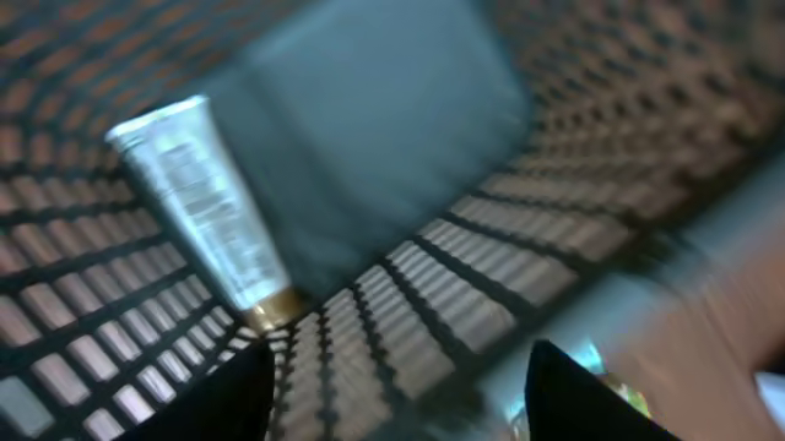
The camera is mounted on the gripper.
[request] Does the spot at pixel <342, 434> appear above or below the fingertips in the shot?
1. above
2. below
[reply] 2
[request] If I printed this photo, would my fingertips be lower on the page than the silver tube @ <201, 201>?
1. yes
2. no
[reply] 1
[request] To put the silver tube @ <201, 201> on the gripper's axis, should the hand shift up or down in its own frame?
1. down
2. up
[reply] 1
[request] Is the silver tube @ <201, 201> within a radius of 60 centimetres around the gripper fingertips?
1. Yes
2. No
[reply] 1
